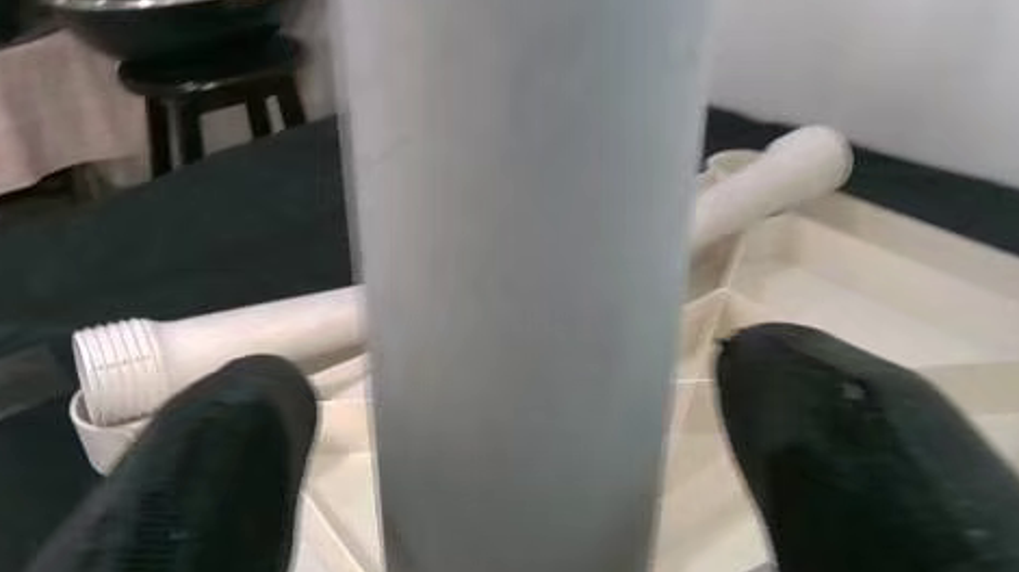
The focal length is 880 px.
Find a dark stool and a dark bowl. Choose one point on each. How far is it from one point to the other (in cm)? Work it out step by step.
Dark stool: at (248, 72), depth: about 105.9 cm
Dark bowl: at (204, 20), depth: about 99.9 cm
Gap across the image: about 5.8 cm
Depth gap = 105.9 - 99.9 = 6.0 cm
Distance = sqrt(gap across the image^2 + depth gap^2) = sqrt(5.8^2 + 6.0^2) = 8.3 cm
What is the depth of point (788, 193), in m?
0.54
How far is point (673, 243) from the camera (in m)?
0.08
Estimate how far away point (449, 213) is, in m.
0.08
